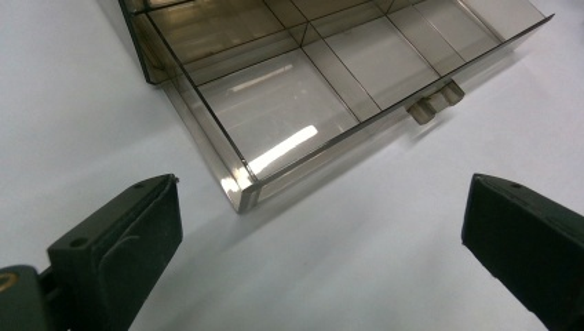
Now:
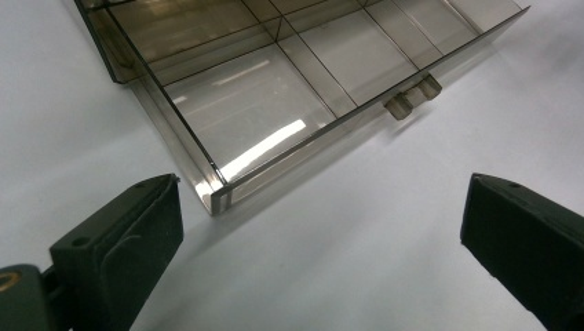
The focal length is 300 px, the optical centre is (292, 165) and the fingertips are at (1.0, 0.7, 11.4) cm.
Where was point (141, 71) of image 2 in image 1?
[174, 72]
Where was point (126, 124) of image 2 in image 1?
[157, 123]
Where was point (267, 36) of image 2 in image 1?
[293, 41]
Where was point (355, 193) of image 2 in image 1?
[377, 195]
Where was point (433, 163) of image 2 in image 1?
[455, 168]
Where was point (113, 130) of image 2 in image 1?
[145, 128]
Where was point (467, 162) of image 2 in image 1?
[489, 168]
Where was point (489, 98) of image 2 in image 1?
[512, 105]
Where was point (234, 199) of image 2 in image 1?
[262, 196]
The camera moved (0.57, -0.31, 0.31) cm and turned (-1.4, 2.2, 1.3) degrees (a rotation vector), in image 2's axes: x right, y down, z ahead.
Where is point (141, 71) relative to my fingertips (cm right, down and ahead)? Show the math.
Match in image 1: (174, 72)
Lens distortion: small, but there's too little parallax to triangulate reliably
Depth by eye ~ 12.2 cm
Right of the camera = (x - centre x) * depth / focal length = (141 - 292) * 12.2 / 300 = -6.1 cm
Down from the camera = (y - centre y) * depth / focal length = (71 - 165) * 12.2 / 300 = -3.8 cm
From the fingertips = (right, down, depth) - fingertips = (-6.1, -3.8, 12.2) - (1.0, 0.7, 11.4) = (-7.1, -4.5, 0.8) cm
Between the fingers? no
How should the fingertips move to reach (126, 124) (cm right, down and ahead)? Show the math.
Match in image 1: (157, 123)
Lens distortion: small, but there's too little parallax to triangulate reliably
Depth by eye ~ 13.2 cm
Right of the camera = (x - centre x) * depth / focal length = (126 - 292) * 13.2 / 300 = -7.3 cm
Down from the camera = (y - centre y) * depth / focal length = (124 - 165) * 13.2 / 300 = -1.8 cm
From the fingertips = (right, down, depth) - fingertips = (-7.3, -1.8, 13.2) - (1.0, 0.7, 11.4) = (-8.3, -2.5, 1.8) cm
Between the fingers? no
